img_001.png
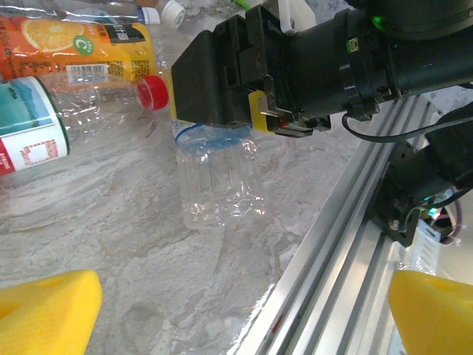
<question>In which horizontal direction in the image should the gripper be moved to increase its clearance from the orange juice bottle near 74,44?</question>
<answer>Right</answer>
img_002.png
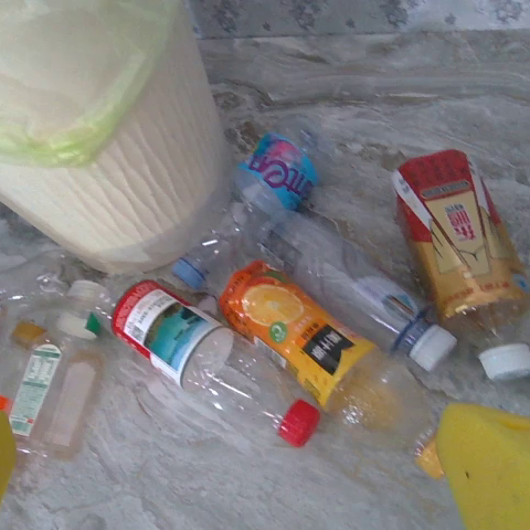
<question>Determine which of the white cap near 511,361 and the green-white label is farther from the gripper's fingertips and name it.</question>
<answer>The green-white label</answer>
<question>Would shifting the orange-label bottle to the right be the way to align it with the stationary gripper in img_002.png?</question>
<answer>No</answer>
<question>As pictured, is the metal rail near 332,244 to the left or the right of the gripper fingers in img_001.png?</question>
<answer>Right</answer>
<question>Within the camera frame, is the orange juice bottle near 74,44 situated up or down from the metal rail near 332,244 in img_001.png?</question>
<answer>Up</answer>
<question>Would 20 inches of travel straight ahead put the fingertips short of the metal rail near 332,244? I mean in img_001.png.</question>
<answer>No</answer>
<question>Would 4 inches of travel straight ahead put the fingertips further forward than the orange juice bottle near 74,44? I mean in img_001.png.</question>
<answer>No</answer>
